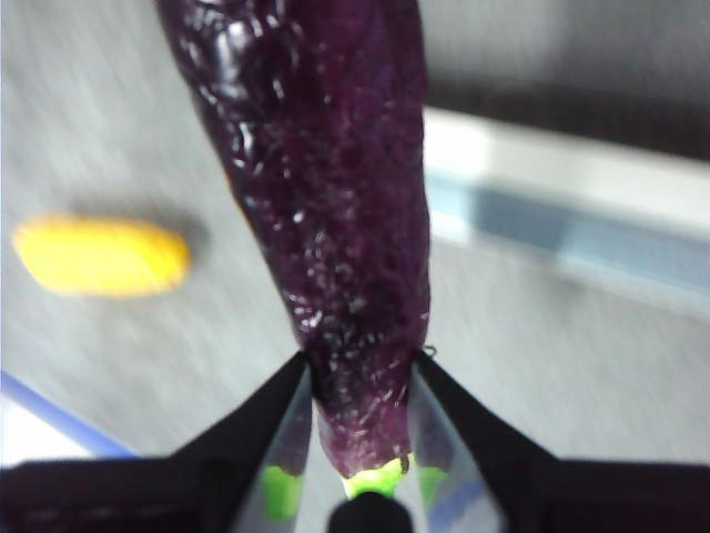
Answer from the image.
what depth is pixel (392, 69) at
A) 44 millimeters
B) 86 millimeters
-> B
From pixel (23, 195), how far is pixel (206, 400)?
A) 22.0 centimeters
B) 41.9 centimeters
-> A
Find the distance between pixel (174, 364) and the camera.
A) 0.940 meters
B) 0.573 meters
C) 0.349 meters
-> C
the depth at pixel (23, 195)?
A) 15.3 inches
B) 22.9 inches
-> A
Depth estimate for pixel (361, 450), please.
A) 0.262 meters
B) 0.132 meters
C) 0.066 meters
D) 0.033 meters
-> B
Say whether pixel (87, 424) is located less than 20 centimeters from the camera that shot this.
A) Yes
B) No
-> B
